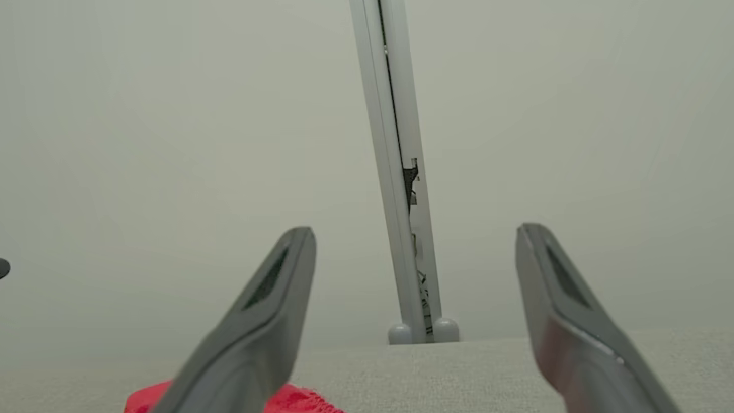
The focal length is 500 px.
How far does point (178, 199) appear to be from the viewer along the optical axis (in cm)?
78.0

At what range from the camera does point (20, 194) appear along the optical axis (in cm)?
81.4

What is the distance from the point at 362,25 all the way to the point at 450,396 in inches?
18.97

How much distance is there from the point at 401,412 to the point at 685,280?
1.688 feet

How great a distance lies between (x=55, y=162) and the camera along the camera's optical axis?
78.9 cm

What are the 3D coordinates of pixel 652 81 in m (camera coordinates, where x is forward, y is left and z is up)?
(0.613, -0.374, 0.163)

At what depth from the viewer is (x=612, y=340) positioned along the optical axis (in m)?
0.076

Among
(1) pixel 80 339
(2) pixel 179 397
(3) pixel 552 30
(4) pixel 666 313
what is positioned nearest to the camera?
(2) pixel 179 397

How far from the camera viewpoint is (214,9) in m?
0.686

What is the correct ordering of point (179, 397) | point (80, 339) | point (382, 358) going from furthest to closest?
point (80, 339) → point (382, 358) → point (179, 397)

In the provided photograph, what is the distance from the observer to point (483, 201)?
2.347ft

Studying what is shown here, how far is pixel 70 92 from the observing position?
752 mm

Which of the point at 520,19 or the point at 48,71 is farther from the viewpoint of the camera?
the point at 48,71

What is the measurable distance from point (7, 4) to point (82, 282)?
1.431ft

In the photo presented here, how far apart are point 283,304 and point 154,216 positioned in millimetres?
764

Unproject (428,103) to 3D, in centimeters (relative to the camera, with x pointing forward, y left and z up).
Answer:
(68.9, -8.6, 14.4)

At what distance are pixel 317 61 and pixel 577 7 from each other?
0.357m

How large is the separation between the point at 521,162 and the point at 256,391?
2.134 feet

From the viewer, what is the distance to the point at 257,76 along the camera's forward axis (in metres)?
0.706

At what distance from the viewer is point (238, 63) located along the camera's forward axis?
70.4 cm

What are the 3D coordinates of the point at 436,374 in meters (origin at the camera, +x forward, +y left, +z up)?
(0.445, -0.061, -0.145)

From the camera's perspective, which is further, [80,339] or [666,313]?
[80,339]

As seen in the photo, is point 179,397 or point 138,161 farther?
point 138,161
